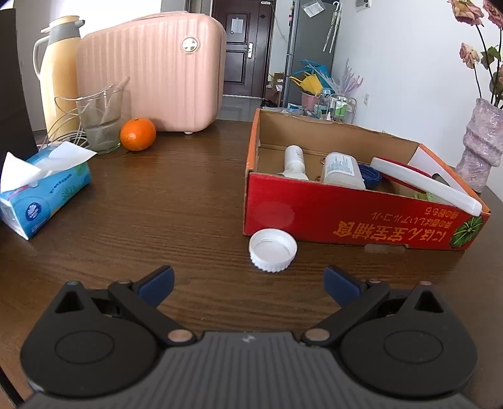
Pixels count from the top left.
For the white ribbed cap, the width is 1.6 inches.
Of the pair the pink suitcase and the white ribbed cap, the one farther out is the pink suitcase.
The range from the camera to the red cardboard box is 8.0 inches.
